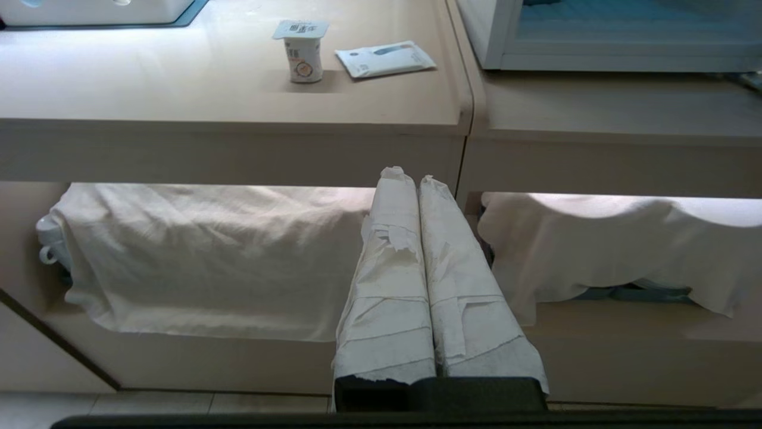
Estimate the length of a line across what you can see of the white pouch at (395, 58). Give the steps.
Actual size: about 12.1 cm
Edges: (344, 65), (426, 54)
Apparent size = sqrt((426 - 344)^2 + (65 - 54)^2) = 83 px
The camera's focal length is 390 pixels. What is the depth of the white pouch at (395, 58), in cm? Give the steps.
Depth = focal length * actual size / apparent size = 390 * 12.1 / 83 = 56.9 cm
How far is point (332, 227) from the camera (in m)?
0.74
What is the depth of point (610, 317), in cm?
82.6
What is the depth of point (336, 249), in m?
0.75
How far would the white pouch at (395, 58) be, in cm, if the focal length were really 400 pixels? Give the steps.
Depth = focal length * actual size / apparent size = 400 * 12.1 / 83 = 58.3 cm
